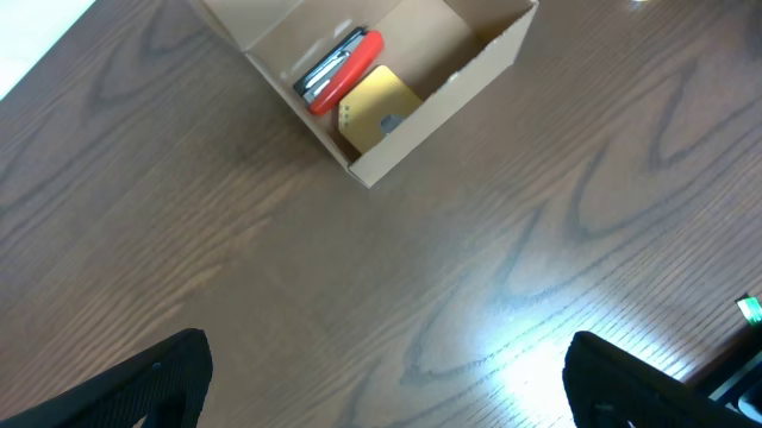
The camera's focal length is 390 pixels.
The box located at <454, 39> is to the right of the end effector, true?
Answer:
Yes
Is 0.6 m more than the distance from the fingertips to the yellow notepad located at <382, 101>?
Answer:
Yes
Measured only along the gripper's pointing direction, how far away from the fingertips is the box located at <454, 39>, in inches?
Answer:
Looks like 14 in.
